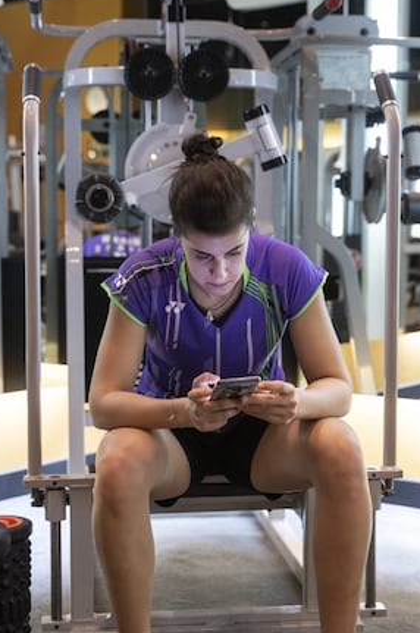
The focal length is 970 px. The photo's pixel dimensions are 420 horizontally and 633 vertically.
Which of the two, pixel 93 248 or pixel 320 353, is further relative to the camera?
pixel 93 248

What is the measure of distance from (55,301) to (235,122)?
5.73 feet

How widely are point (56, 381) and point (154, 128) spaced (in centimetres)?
182

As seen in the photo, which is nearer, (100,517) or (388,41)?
(100,517)

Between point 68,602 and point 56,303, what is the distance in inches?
95.6

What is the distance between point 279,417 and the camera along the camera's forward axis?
188 centimetres

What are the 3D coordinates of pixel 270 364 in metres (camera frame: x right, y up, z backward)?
(0.14, -0.11, -2.20)

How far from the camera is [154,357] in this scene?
214 centimetres

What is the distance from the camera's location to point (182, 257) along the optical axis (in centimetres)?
212

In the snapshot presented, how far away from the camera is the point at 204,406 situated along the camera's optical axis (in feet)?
6.00

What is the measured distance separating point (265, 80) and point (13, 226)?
2.38 m

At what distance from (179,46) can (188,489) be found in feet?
4.12

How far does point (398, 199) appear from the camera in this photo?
2.39 m

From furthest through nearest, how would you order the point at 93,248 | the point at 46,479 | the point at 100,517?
the point at 93,248 → the point at 46,479 → the point at 100,517

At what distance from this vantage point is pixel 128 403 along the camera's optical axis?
198 cm

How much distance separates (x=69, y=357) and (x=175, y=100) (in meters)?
0.81

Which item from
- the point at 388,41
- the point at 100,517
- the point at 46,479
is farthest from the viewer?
the point at 388,41

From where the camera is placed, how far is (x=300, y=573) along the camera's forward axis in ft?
8.97

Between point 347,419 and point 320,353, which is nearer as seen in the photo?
point 320,353

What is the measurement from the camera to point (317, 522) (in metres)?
1.96

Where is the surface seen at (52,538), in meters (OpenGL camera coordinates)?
(-0.38, -0.53, -2.34)

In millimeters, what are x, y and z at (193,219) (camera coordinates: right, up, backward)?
(-33, 187, -1881)

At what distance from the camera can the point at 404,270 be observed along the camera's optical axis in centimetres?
530
